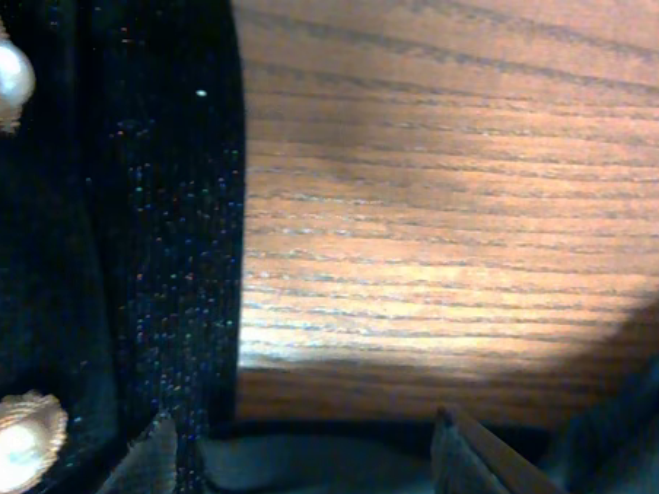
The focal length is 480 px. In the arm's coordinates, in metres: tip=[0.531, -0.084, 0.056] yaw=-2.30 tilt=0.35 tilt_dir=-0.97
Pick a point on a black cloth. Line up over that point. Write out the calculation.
Black cloth: at (32, 249)
Going straight down, the gripper lands at: (274, 344)
Gap right in the image ≈ -0.050 m
Gap up in the image ≈ 0.035 m
Image right, in the arm's axes = (cos(yaw), sin(yaw)) = (cos(-2.30), sin(-2.30)) = (-0.666, -0.746)
Image up, in the arm's axes = (-sin(yaw), cos(yaw)) = (0.746, -0.666)
Move = gap right * image right + gap up * image up = -0.050 * (-0.666, -0.746) + 0.035 * (0.746, -0.666) = (0.059, 0.014) m
Goal = tip + move = (0.531, -0.084) + (0.059, 0.014) = (0.590, -0.070) m
Distance to move = sqrt(0.059^2 + 0.014^2) = 0.061 m
Lined up before moving (within 0.02 m)? 0.061 >= 0.02, so no
